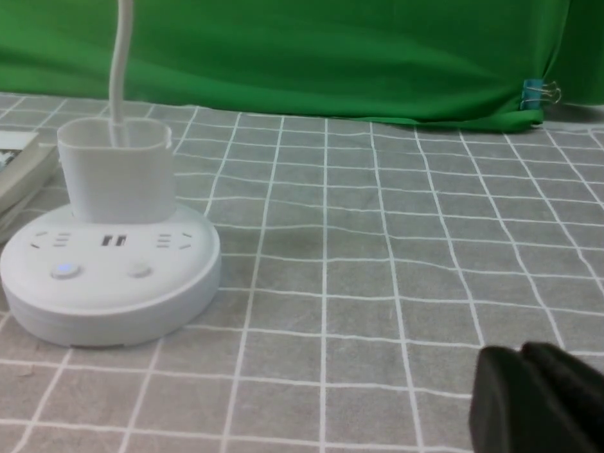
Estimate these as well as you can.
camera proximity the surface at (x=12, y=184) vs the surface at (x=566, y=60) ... the surface at (x=12, y=184)
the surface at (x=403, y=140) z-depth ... 62.6 cm
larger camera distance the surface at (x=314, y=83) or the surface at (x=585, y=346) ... the surface at (x=314, y=83)
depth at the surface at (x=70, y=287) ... 33.6 cm
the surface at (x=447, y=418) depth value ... 31.2 cm
